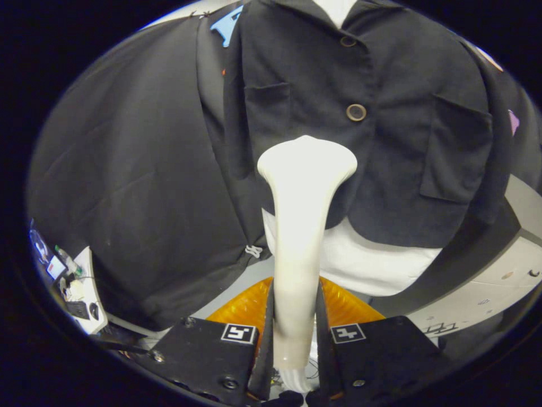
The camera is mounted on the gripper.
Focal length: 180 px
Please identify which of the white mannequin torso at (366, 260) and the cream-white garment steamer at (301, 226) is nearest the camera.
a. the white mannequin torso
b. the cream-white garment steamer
b.

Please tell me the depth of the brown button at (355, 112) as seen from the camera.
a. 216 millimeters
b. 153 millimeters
b.

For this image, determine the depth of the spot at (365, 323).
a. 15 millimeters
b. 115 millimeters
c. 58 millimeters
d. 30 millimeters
c.

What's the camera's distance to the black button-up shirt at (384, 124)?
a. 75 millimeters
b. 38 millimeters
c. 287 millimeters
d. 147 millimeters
d.

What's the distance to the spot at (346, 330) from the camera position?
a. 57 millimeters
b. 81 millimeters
a.

